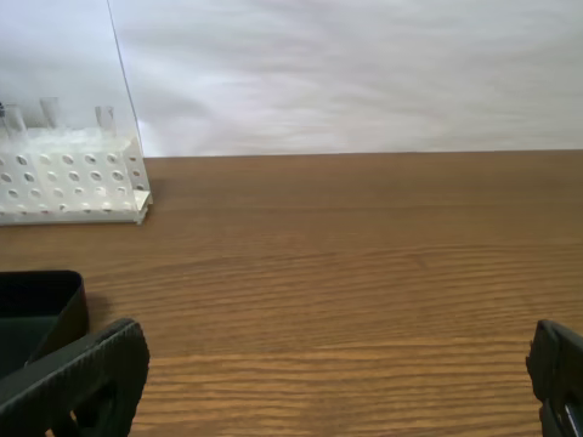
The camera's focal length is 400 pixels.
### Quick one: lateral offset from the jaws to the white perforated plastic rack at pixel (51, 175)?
322 mm left

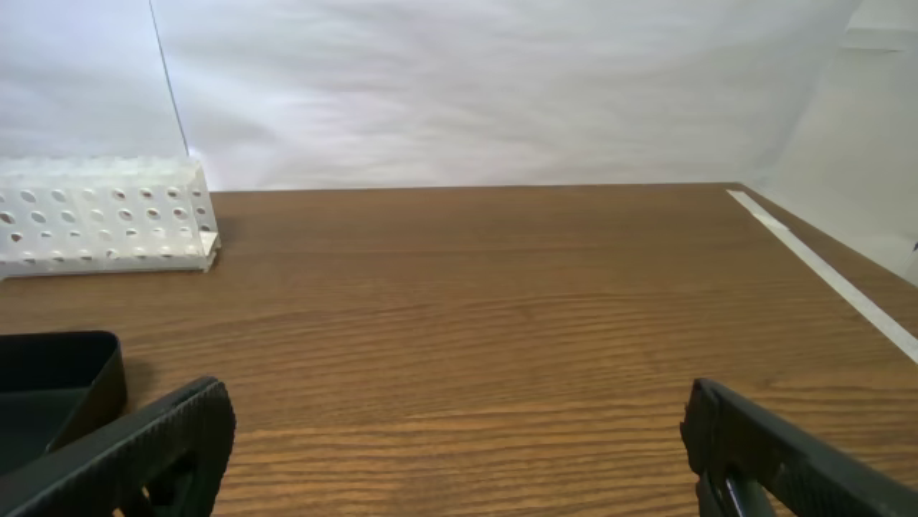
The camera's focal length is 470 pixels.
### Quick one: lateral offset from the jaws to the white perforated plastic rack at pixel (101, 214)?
327 mm left

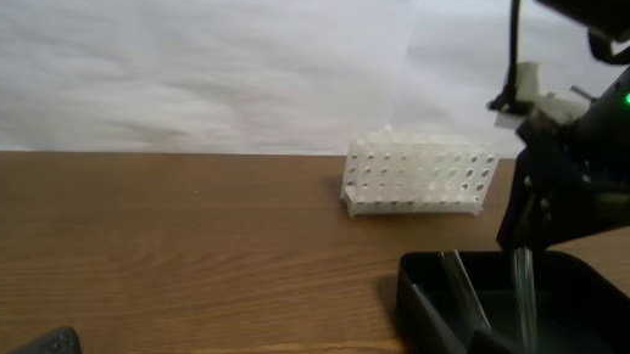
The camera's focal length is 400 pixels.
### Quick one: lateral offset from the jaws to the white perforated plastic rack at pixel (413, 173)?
162 mm right

